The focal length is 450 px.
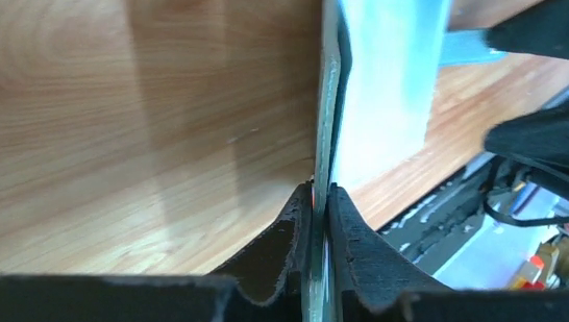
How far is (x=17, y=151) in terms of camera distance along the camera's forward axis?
121mm

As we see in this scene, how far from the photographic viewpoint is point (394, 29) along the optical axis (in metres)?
0.182

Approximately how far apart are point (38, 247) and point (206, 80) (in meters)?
0.070

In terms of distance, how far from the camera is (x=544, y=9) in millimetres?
209

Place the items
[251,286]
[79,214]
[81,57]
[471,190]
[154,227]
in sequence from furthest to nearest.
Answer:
1. [471,190]
2. [154,227]
3. [79,214]
4. [81,57]
5. [251,286]

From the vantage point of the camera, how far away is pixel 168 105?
144mm

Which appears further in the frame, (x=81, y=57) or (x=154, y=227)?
(x=154, y=227)

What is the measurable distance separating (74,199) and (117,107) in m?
0.030

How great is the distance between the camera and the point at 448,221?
39.0 cm

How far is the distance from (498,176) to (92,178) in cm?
37.5

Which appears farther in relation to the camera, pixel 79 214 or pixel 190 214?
pixel 190 214

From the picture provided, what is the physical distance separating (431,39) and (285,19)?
7.9 centimetres

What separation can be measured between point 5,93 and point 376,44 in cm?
12.8

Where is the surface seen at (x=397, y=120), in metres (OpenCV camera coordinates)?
(0.055, -0.020, 0.215)

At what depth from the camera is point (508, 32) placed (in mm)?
225

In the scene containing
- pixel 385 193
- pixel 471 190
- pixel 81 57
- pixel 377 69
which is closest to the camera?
pixel 81 57

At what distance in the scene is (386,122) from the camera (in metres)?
0.211

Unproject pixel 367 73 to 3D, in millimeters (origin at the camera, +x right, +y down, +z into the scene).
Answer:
(35, -37, 186)

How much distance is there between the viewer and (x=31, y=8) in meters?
0.107

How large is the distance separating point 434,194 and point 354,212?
0.246 meters

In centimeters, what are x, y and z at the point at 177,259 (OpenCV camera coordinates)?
(-4.1, 3.8, 18.1)

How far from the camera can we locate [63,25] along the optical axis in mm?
113

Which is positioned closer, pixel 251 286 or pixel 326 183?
pixel 251 286
